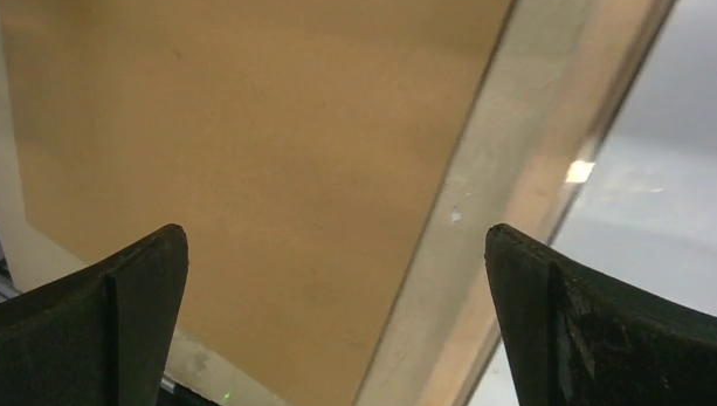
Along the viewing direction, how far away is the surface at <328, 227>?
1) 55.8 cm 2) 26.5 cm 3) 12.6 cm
2) 26.5 cm
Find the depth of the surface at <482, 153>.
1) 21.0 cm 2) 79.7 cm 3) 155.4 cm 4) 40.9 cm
1) 21.0 cm
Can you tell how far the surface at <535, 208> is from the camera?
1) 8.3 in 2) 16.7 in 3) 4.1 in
1) 8.3 in
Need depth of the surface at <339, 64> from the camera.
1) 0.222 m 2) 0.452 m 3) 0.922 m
1) 0.222 m
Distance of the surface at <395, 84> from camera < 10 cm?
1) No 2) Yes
1) No
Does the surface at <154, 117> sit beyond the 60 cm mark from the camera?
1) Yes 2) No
2) No
